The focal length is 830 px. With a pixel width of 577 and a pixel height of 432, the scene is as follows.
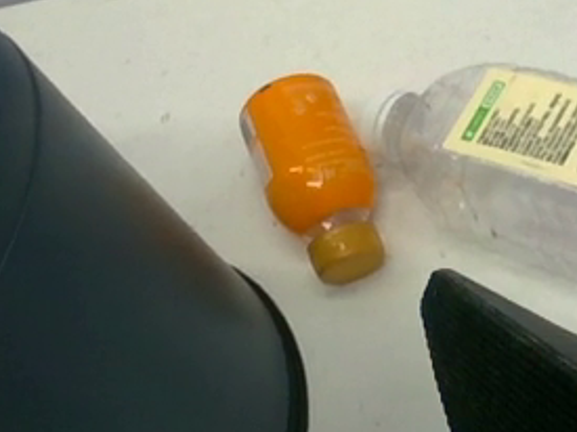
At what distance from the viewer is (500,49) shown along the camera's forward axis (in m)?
0.521

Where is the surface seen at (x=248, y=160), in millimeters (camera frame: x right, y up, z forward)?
(-28, 37, 552)

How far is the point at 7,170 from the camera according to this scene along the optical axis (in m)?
0.251

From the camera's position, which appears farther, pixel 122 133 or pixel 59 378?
pixel 122 133

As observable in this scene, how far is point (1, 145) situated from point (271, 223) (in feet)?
0.923

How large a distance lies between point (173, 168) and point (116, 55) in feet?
0.476

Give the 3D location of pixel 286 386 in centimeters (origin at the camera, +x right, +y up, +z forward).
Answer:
(-0.2, -9.0, 44.2)

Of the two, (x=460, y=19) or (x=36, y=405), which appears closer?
(x=36, y=405)

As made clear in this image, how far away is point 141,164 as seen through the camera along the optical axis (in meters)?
0.587

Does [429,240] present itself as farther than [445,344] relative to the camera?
Yes

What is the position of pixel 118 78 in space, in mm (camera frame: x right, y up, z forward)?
(-136, 110, 647)

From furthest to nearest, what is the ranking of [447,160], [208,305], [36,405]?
[447,160]
[208,305]
[36,405]

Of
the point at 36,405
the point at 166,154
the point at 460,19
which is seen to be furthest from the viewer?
the point at 166,154

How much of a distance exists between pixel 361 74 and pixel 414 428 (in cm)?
23.7

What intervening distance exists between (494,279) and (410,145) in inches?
3.30

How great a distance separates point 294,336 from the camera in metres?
0.473

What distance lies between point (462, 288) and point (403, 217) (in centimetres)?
35.2

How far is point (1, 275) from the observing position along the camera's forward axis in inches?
9.74

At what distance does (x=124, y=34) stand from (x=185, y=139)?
0.473ft

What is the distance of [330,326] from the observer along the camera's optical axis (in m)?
0.469

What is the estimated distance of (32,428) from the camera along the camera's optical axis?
0.904 feet

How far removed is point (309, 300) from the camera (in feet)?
1.578

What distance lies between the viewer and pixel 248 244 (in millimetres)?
518
